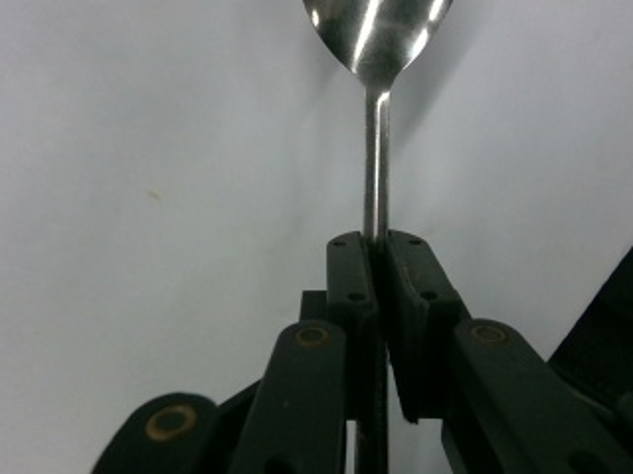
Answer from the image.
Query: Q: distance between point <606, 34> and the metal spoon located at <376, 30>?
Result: 81 mm
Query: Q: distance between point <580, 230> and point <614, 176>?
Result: 18 mm
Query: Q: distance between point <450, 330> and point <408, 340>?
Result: 8 mm
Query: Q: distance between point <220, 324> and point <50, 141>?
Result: 74 mm
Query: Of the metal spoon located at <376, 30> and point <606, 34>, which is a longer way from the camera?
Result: Point <606, 34>
